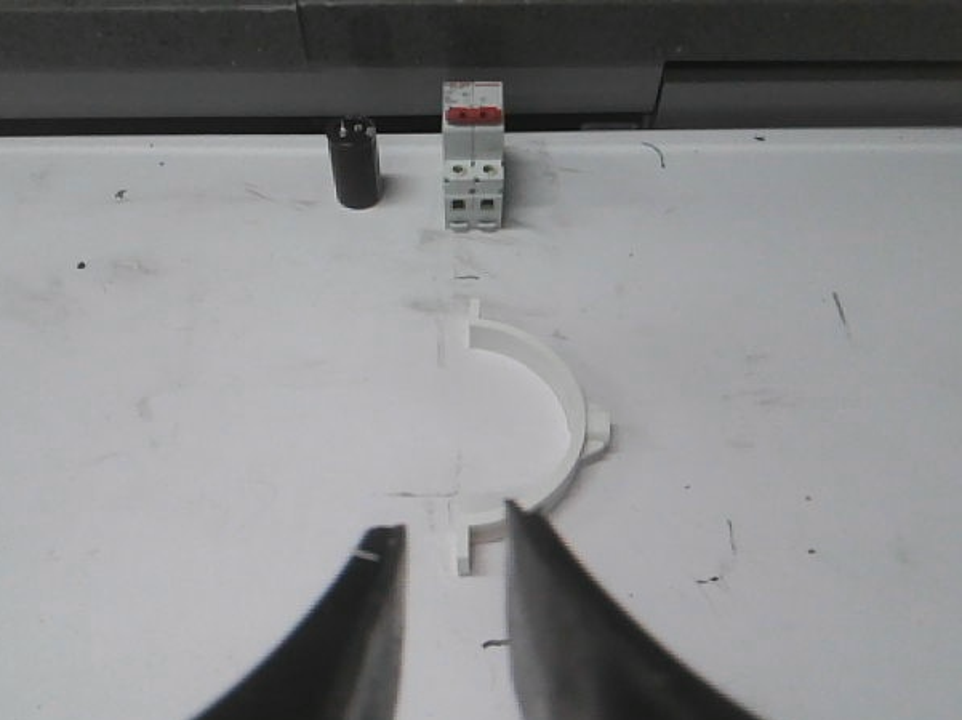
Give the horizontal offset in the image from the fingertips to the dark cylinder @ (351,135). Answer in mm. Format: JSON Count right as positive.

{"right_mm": -61}

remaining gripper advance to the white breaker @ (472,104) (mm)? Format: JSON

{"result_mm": 372}

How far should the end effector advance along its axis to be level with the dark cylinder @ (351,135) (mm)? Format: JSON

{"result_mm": 384}

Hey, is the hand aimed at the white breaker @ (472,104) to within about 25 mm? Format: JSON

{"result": false}

